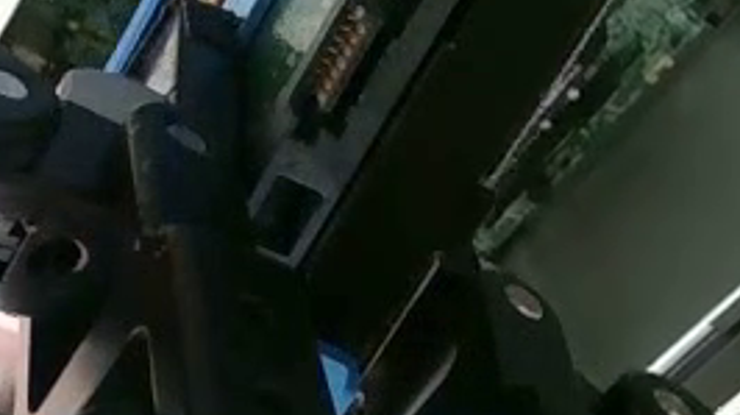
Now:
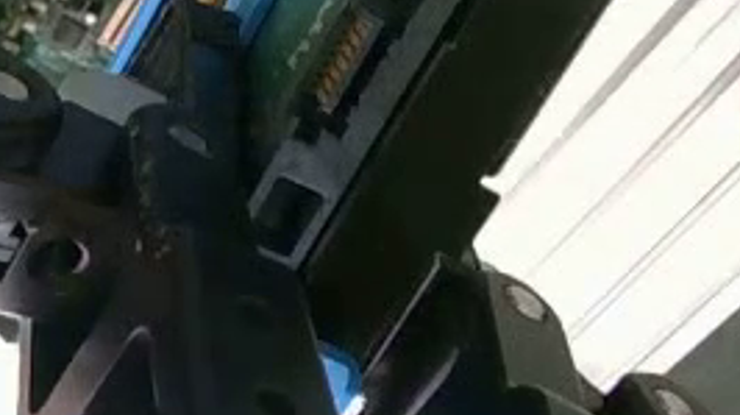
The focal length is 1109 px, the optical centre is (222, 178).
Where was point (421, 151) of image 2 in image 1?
moved
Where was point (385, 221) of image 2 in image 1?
moved
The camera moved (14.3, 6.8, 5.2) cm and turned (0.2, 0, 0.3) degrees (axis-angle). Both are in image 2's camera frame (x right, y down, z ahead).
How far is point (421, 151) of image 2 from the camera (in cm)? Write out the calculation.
In image 1: it moved, so can't triangulate
Estimated depth ≈ 11.9 cm
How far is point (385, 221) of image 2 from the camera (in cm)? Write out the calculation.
In image 1: it moved, so can't triangulate
Estimated depth ≈ 12.2 cm
